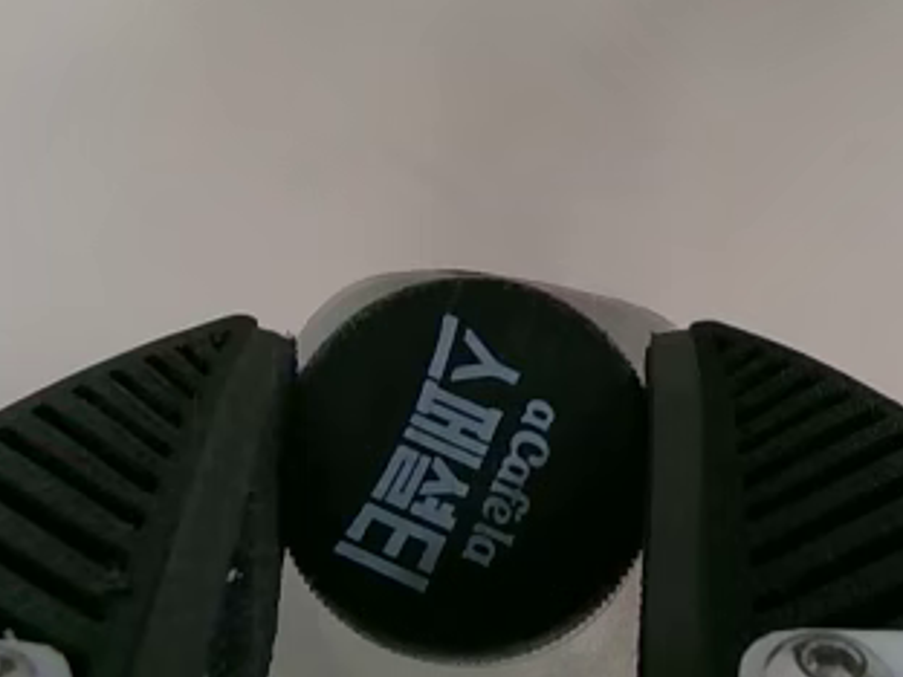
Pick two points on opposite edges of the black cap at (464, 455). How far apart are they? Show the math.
True size ≈ 3.7 cm
Endpoints: (464, 279), (464, 658)
Apparent size = 658 - 279 = 379 px
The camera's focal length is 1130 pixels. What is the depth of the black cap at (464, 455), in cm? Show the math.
Depth = focal length × true size / apparent size = 1130 × 3.7 / 379 = 11.0 cm
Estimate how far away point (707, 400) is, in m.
0.11
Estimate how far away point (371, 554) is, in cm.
10.9
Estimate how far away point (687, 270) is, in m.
0.35
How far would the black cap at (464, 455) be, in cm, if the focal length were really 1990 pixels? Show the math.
Depth = focal length × true size / apparent size = 1990 × 3.7 / 379 = 19.4 cm
